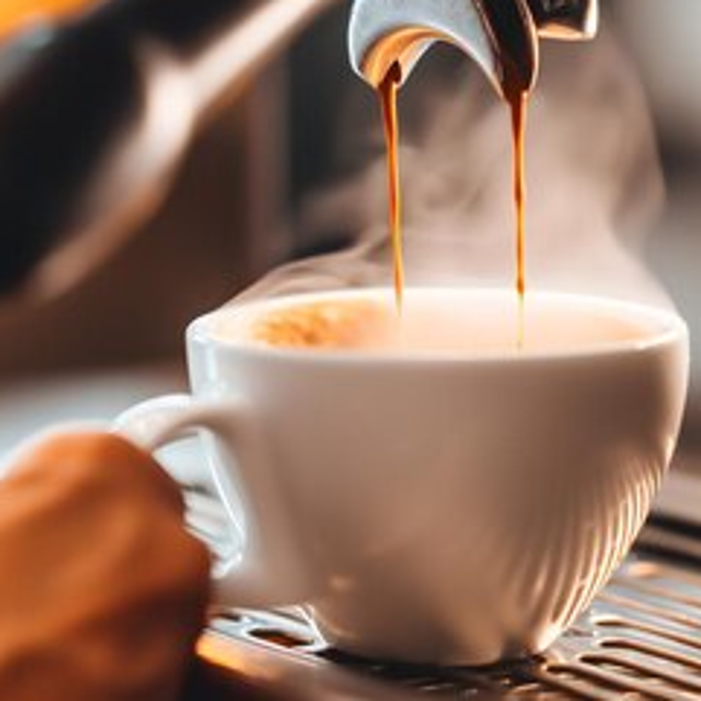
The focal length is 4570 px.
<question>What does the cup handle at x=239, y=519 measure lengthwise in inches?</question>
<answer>1.6 in</answer>
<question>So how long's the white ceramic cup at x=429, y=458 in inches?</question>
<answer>3.8 in</answer>
